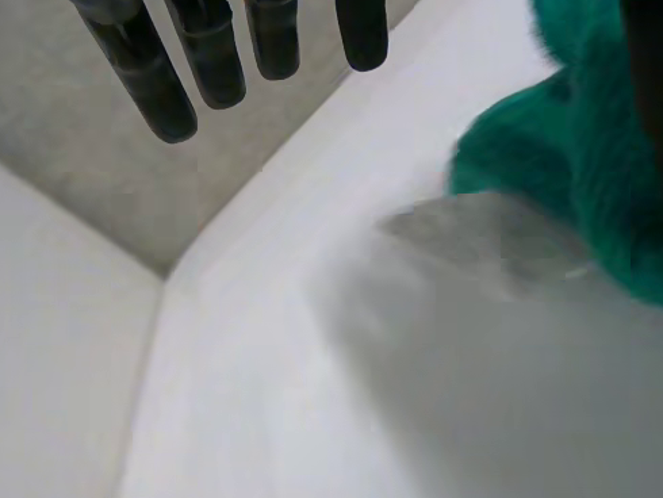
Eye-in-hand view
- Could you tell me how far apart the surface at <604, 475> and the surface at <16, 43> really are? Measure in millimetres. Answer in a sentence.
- The distance from the surface at <604, 475> to the surface at <16, 43> is 580 mm.
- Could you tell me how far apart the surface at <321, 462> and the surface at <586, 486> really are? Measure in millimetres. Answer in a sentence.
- The distance from the surface at <321, 462> to the surface at <586, 486> is 98 mm.
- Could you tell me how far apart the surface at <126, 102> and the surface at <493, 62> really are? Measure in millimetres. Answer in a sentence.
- The distance from the surface at <126, 102> to the surface at <493, 62> is 385 mm.
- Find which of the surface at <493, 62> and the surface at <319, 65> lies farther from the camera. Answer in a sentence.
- Between the surface at <493, 62> and the surface at <319, 65>, the greater distance from the camera belongs to the surface at <319, 65>.
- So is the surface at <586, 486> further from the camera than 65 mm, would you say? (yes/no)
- yes
